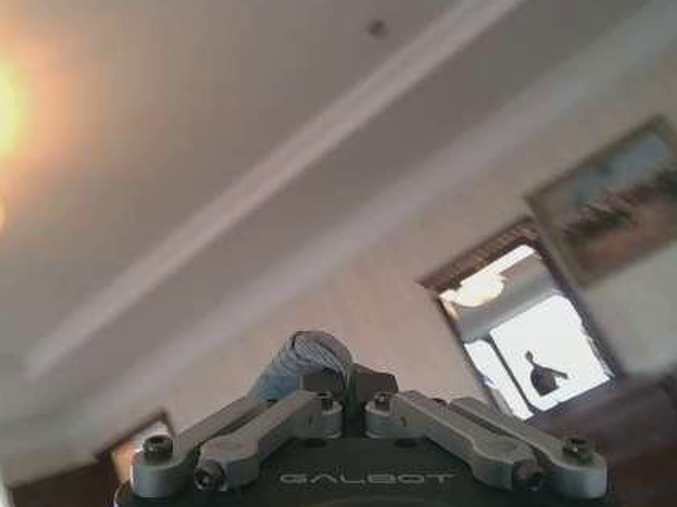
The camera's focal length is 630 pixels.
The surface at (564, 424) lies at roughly 2.9 m from the camera.
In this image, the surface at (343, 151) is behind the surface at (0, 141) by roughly 1.0 m.
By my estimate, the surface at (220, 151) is 2.9 m from the camera.
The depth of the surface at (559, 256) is 3.4 m.
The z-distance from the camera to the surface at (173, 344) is 4.6 m.
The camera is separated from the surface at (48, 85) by 2.1 m.
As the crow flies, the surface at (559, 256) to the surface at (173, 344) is 2.8 m.
